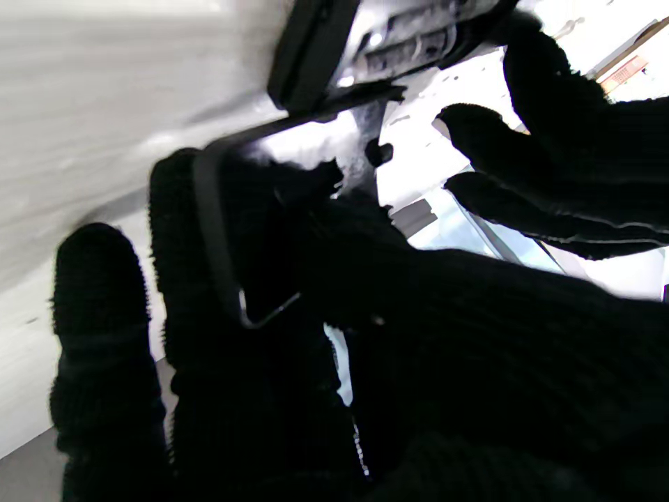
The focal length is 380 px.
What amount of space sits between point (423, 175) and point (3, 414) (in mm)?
399

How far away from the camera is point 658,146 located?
0.10 m

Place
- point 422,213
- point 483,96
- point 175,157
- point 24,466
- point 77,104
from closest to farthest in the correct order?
point 77,104 < point 175,157 < point 483,96 < point 24,466 < point 422,213

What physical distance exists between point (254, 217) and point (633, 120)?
0.11 meters

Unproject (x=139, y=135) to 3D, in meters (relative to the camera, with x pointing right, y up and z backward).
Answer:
(-0.035, 0.021, -0.067)

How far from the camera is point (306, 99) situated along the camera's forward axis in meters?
0.07

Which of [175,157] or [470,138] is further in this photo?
[470,138]

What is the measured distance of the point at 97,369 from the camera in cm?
7.8

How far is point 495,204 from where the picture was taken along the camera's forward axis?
0.562 ft

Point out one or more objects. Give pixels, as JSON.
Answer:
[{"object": "thin dark cover", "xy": [218, 238]}]

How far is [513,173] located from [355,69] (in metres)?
0.09

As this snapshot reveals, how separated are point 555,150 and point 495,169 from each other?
2.3cm

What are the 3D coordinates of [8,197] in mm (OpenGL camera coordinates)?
(-53, 9, -60)

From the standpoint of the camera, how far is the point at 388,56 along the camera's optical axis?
0.242 ft

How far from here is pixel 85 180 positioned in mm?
68

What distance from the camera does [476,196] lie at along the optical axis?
17.9cm

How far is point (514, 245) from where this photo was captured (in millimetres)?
920

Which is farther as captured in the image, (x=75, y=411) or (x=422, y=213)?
(x=422, y=213)
